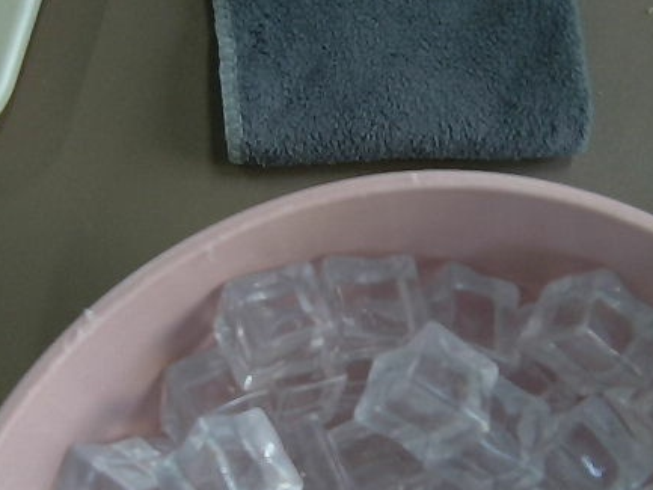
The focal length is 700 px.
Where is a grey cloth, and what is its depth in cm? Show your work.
Pixel: (365, 53)
Edges: (220, 56), (581, 47)
Size in the image = sqrt((581 - 220)^2 + (56 - 47)^2) = 361 px
Actual size: about 11.9 cm
Depth = focal length * actual size / size in the image = 700 * 11.9 / 361 = 23.1 cm
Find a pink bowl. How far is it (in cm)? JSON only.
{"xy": [522, 229], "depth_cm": 15.2}
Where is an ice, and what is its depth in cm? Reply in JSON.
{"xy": [231, 474], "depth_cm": 16.5}
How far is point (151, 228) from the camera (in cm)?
23.2
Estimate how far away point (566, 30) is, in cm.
23.1
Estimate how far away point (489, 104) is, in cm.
23.1
